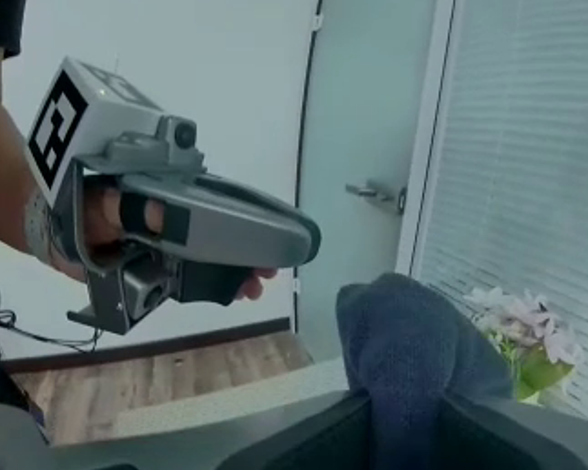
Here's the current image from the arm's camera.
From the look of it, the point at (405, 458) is eight centimetres from the camera.
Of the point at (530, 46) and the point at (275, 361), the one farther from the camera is the point at (275, 361).
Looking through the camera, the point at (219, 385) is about one hundred thirty-three centimetres away.
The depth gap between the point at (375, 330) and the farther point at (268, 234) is four centimetres.
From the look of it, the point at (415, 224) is fifty-nine centimetres from the camera.
